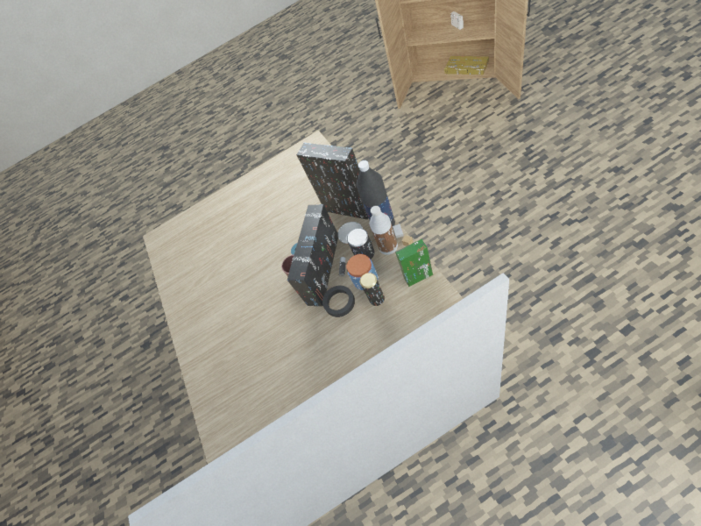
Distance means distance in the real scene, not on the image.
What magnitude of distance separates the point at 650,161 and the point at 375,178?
64.50 inches

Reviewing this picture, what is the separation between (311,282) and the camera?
1349 mm

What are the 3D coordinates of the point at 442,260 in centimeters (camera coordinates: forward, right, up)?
(213.4, 46.3, 1.1)

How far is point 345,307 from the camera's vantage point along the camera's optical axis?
54.74 inches

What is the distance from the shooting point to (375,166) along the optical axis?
8.563ft

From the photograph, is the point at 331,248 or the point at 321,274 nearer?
the point at 321,274

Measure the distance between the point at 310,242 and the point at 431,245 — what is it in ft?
3.29

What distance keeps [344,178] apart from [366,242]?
8.98 inches

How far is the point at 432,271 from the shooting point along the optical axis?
1.37m

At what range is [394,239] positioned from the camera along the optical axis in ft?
4.75

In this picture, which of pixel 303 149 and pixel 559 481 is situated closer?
pixel 303 149

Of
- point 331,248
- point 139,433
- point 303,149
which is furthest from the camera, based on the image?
point 139,433

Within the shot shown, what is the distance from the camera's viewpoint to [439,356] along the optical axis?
1.05m

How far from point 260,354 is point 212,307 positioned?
302 millimetres

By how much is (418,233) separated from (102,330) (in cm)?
193.0

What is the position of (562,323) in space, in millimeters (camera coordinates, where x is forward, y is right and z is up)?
(1816, 911, -259)

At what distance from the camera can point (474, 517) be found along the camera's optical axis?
153.8cm

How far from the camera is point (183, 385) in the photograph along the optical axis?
2.16 m

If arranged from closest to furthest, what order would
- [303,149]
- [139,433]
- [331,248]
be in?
[303,149], [331,248], [139,433]

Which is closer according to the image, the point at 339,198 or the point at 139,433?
the point at 339,198

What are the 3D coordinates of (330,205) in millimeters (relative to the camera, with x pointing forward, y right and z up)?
(1611, -75, 219)

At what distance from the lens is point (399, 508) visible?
1.62 meters

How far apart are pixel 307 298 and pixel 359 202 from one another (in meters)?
0.39
